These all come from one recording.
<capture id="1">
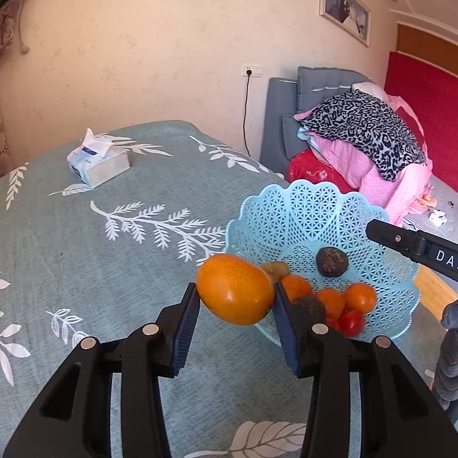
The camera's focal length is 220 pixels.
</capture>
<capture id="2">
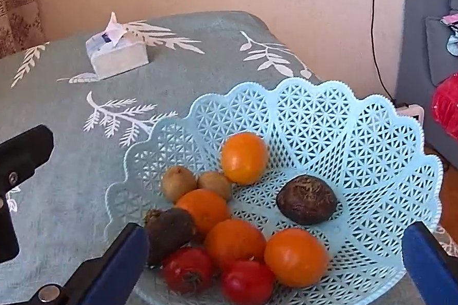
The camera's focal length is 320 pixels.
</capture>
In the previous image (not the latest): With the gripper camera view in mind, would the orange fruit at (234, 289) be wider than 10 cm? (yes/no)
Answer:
no
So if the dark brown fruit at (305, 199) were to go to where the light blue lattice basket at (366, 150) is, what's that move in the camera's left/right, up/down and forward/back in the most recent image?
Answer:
right 5.1 cm; up 3.2 cm; forward 3.1 cm
